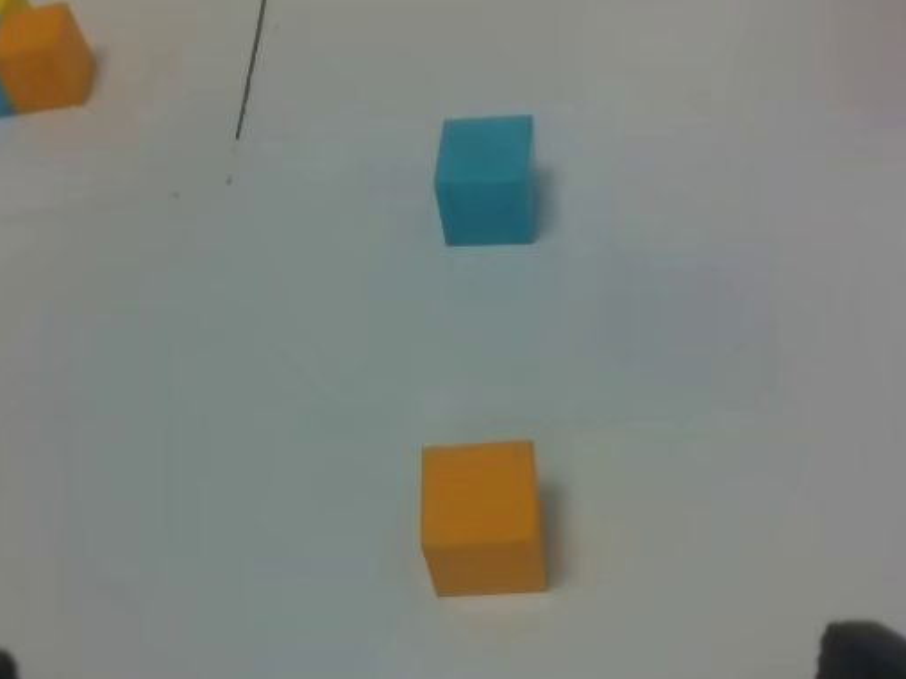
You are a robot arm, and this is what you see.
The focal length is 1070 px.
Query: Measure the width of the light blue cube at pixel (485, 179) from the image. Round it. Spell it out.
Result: Four centimetres
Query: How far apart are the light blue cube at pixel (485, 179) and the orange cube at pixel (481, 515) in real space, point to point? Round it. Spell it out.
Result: Sixteen centimetres
